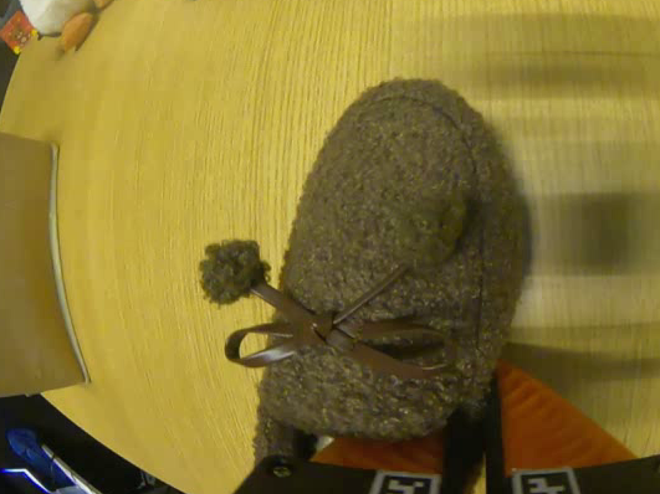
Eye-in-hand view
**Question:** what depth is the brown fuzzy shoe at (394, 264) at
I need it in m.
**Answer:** 0.112 meters

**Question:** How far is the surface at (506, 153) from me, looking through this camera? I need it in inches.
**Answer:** 6.2 inches

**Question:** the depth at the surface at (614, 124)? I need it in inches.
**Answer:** 5.3 inches

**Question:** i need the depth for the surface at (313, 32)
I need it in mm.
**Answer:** 204 millimeters

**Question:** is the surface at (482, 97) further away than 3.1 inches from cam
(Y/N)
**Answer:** Y

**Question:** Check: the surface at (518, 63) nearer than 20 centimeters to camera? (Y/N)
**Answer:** Y

